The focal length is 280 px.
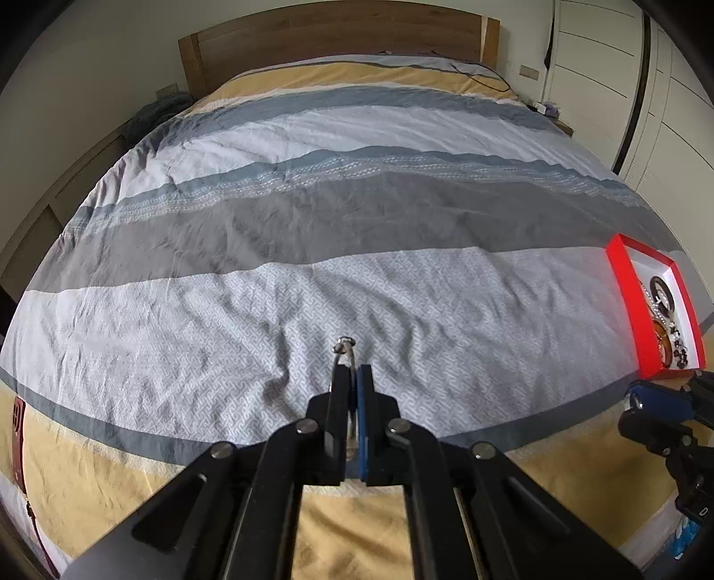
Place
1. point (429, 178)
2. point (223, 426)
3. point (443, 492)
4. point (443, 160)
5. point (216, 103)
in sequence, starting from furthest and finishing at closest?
point (216, 103) > point (443, 160) > point (429, 178) > point (223, 426) > point (443, 492)

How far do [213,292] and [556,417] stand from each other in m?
0.35

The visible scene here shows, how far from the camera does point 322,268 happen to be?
0.873 feet

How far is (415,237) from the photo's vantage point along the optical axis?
28.5 centimetres

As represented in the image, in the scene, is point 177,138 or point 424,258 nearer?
point 424,258

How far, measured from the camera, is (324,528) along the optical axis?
0.452 feet

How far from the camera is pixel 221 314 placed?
240 millimetres

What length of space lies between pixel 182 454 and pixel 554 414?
30.9cm

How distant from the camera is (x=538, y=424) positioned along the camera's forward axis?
16.8 centimetres

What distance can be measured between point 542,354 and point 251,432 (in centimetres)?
25.5

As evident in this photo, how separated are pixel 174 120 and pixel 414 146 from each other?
1.04 meters

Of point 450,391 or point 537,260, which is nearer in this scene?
point 450,391

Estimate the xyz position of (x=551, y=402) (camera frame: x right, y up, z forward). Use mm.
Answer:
(170, -87, 178)

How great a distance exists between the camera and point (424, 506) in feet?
0.16

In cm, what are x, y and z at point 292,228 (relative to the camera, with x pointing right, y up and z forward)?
(-7.1, 8.4, 30.6)

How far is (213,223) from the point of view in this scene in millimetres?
329

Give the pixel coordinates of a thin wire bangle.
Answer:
(344, 357)

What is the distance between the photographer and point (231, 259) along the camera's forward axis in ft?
0.93
